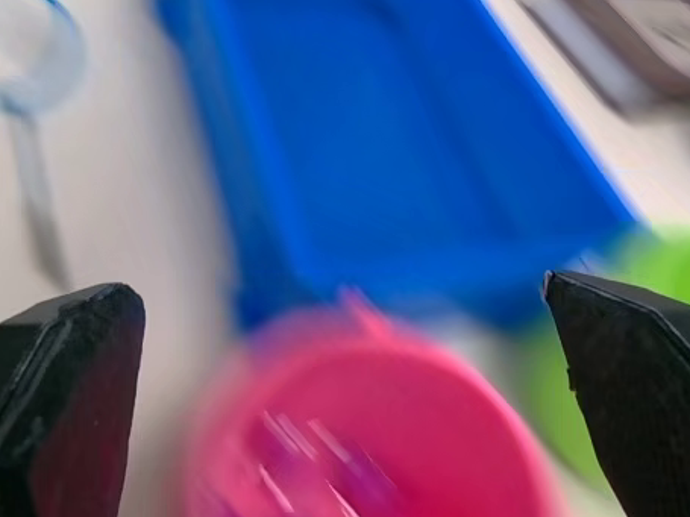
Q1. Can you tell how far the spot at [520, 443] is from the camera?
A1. 196 millimeters

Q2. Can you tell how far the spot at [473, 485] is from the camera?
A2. 209 millimeters

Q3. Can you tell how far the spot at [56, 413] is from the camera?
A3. 61 millimeters

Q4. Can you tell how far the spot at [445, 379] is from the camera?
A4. 202 millimeters

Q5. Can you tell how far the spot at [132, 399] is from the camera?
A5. 96 millimeters

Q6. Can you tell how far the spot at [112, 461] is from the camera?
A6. 79 millimeters

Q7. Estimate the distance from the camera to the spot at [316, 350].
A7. 185 millimeters

